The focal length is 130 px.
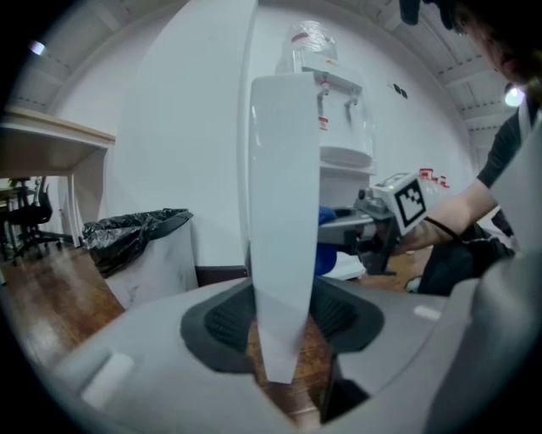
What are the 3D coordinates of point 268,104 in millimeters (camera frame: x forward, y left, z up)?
(67, 4, 72)

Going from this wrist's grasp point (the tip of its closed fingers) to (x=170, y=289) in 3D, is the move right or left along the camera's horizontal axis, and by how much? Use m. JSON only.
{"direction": "left", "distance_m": 0.201}

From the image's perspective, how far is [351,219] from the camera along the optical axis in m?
0.162

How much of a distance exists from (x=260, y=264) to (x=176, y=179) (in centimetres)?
39.0

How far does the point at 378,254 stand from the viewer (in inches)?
6.14

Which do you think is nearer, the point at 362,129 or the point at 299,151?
the point at 299,151

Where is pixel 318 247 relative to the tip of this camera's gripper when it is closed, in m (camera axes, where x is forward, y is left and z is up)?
(0.072, -0.058, 0.006)

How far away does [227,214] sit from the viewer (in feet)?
1.162

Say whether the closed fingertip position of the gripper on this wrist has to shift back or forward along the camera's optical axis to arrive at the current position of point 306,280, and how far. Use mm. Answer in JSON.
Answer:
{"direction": "back", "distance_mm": 29}

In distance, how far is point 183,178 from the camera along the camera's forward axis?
0.317m

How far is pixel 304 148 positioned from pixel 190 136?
0.402 metres

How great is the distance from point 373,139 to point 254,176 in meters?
0.504

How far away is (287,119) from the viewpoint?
0.068m

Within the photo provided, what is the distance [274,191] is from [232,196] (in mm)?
303

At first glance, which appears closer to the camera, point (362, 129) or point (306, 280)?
point (306, 280)

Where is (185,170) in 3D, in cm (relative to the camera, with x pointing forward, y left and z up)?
(31.5, 25.9, 13.1)

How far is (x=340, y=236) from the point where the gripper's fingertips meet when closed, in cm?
9.5

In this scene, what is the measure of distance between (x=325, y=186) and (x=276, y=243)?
378 mm

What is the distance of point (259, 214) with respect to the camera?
0.245 ft

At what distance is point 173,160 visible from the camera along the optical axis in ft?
0.994

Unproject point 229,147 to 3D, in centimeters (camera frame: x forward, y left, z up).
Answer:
(32.5, 12.6, 19.5)

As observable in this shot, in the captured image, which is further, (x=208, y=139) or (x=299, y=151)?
(x=208, y=139)

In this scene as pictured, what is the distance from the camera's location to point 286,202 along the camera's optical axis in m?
0.074

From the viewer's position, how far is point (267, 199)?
0.074 meters

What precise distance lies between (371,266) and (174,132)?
58.4cm
